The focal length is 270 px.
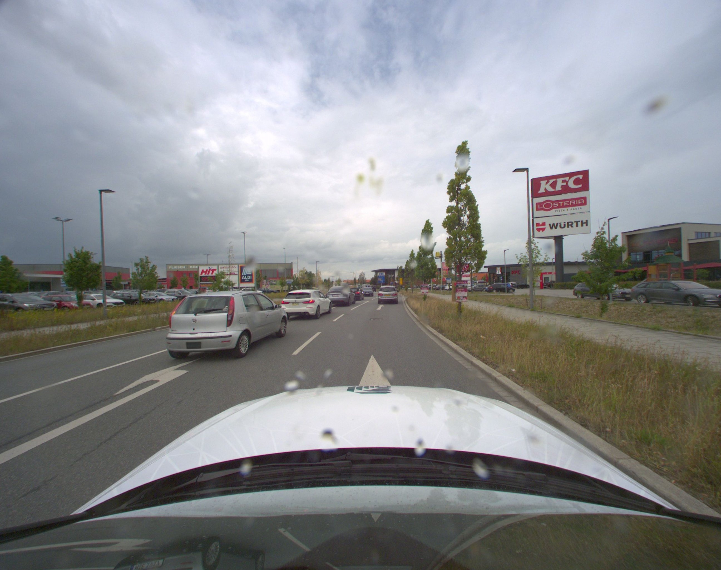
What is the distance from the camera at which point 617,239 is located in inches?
548

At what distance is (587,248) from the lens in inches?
587

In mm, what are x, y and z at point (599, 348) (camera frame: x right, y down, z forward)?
(4818, 1313, 5559)

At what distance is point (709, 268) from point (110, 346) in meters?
64.4

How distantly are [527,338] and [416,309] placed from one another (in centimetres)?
942

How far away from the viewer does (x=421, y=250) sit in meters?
21.8

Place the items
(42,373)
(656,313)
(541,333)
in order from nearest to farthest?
(42,373), (541,333), (656,313)

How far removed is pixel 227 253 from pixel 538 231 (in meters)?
49.1

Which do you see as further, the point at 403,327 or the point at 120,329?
the point at 120,329

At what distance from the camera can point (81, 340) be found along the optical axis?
8.76 m

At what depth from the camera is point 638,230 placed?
45.6m

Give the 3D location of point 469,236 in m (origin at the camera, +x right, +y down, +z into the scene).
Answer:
(3.99, -1.75, 10.32)

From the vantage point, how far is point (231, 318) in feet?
18.8

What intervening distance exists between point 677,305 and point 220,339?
22732mm

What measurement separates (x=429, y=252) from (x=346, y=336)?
15.1m

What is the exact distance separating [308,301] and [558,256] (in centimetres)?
5073

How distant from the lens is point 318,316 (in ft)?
43.0

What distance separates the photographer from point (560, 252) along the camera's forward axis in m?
47.0

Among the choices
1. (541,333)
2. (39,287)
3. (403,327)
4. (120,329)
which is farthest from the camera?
(39,287)

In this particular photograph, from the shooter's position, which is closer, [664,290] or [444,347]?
[444,347]

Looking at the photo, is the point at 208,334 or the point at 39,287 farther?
the point at 39,287

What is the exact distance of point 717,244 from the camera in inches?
1482

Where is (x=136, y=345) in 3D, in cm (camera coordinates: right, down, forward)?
(-690, 184, 814)
